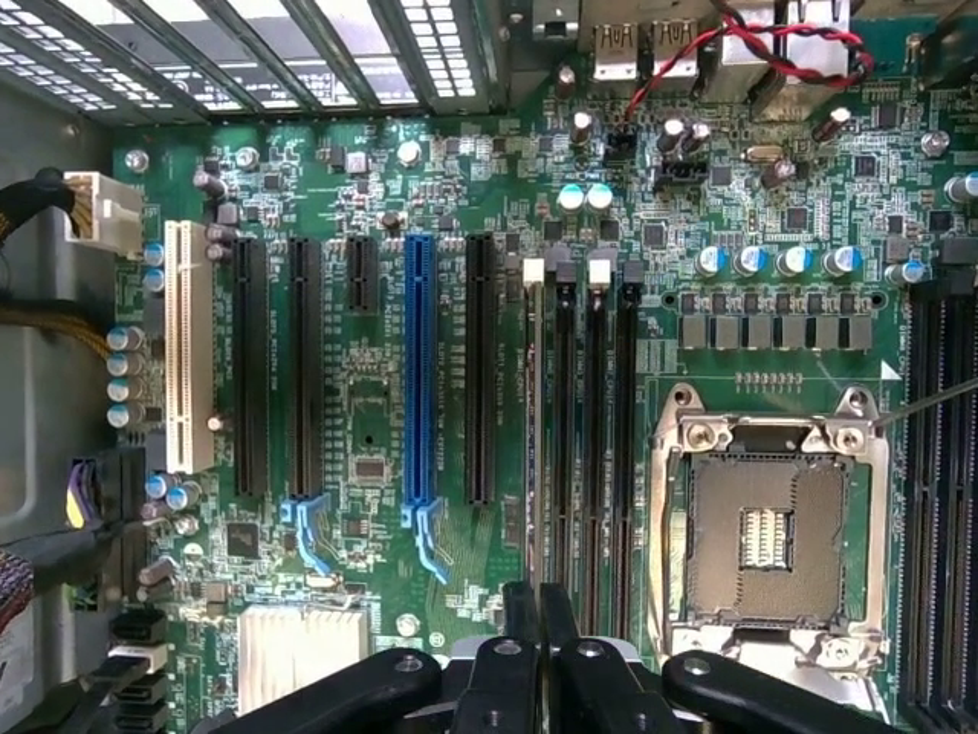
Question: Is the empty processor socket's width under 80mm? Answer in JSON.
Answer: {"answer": true}

